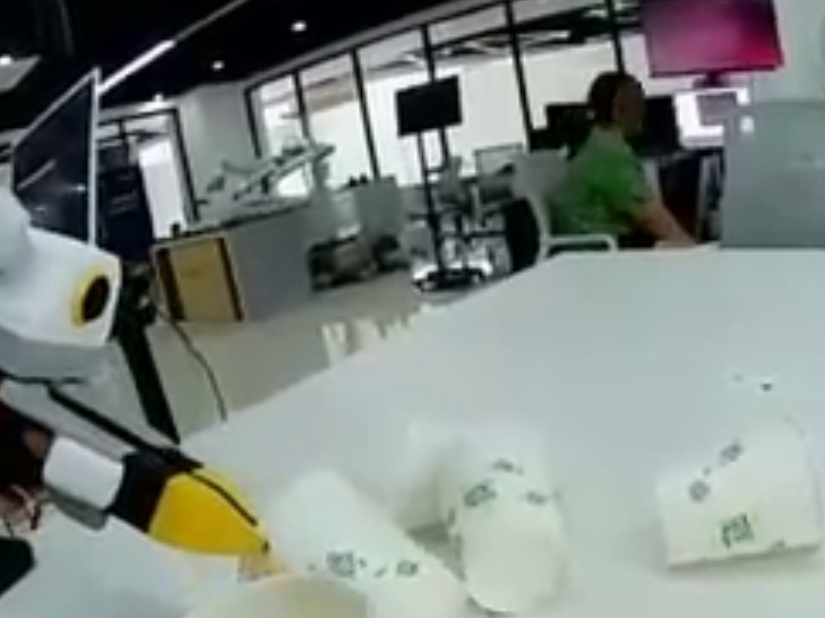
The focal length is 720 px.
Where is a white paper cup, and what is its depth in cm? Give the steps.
Position in the image: (497, 490)
Opposite edges: (453, 535), (557, 504)
Apparent size = √((557 - 453)² + (535 - 504)²) = 109 px
Physical size ≈ 5.5 cm
Distance = focal length · physical size / apparent size = 720 · 5.5 / 109 = 36.3 cm
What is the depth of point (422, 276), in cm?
495.8
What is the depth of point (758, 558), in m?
0.36
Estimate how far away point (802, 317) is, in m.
0.74
